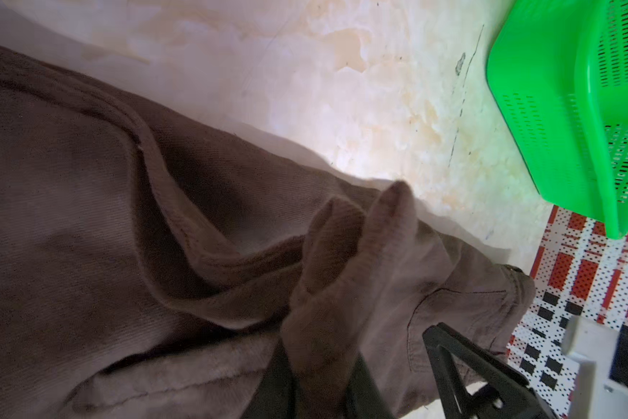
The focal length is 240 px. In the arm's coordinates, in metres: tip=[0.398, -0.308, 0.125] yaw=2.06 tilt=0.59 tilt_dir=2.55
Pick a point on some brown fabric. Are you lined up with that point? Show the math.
Brown fabric: pixel (86, 236)
Where the gripper would land: (244, 246)
Offset right in the picture ≈ -0.082 m
Offset up in the picture ≈ 0.029 m
Picture right, in the arm's axes = (cos(yaw), sin(yaw)) = (cos(2.06), sin(2.06)) = (-0.470, 0.883)
Picture up, in the arm's axes = (-sin(yaw), cos(yaw)) = (-0.883, -0.470)
Move = offset right × picture right + offset up × picture up = -0.082 × (-0.470, 0.883) + 0.029 × (-0.883, -0.470) = (0.013, -0.086) m
Target = tip + move = (0.398, -0.308) + (0.013, -0.086) = (0.411, -0.394) m
Distance to move = √(0.013² + (-0.086)²) = 0.087 m
Lined up (within 0.02 m)? 0.087 ≥ 0.02, so no
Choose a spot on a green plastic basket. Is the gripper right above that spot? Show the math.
Green plastic basket: pixel (571, 66)
Where the gripper would land: (244, 246)
Offset right in the picture ≈ 0.261 m
Offset up in the picture ≈ 0.131 m
Picture right, in the arm's axes = (cos(yaw), sin(yaw)) = (cos(2.06), sin(2.06)) = (-0.470, 0.883)
Picture up, in the arm's axes = (-sin(yaw), cos(yaw)) = (-0.883, -0.470)
Move = offset right × picture right + offset up × picture up = 0.261 × (-0.470, 0.883) + 0.131 × (-0.883, -0.470) = (-0.238, 0.169) m
Target = tip + move = (0.398, -0.308) + (-0.238, 0.169) = (0.160, -0.139) m
Distance to move = √((-0.238)² + 0.169²) = 0.292 m
Lined up (within 0.02 m)? 0.292 ≥ 0.02, so no
